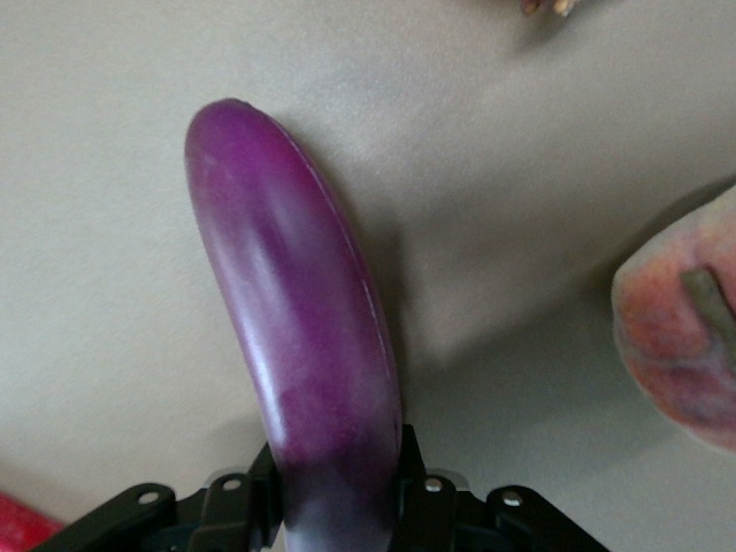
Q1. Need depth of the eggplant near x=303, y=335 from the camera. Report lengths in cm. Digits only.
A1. 9.7

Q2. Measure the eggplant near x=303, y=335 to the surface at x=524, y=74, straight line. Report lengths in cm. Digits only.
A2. 10.6

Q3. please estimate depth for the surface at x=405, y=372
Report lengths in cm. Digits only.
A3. 15.7

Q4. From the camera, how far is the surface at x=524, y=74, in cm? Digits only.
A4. 13.7

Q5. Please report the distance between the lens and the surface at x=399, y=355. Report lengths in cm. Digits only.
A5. 15.6

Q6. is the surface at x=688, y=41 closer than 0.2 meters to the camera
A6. Yep.

